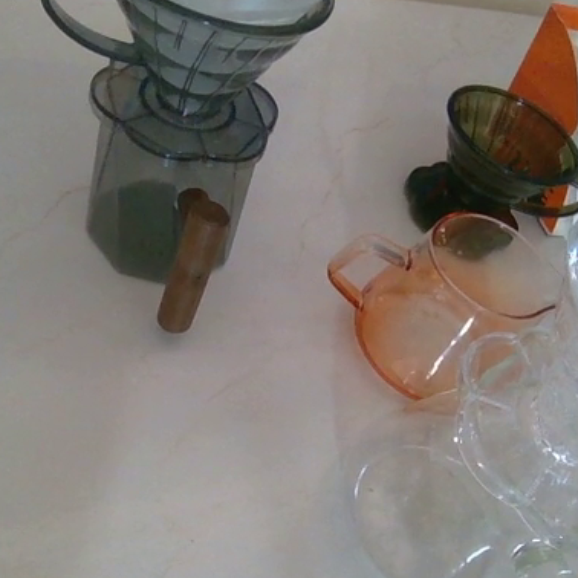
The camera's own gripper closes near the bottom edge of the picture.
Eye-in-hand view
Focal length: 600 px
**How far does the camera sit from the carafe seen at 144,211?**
Roughly 31.9 centimeters.

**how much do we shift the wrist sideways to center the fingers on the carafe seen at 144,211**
Left 7.2 centimeters.

